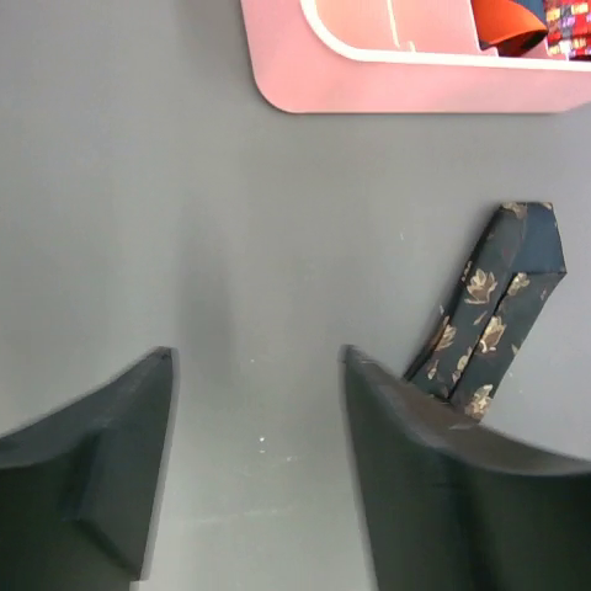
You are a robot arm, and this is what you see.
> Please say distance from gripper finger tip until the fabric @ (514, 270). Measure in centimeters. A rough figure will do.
28 centimeters
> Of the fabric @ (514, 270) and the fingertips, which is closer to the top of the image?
the fabric @ (514, 270)
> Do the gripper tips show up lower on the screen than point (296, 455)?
no
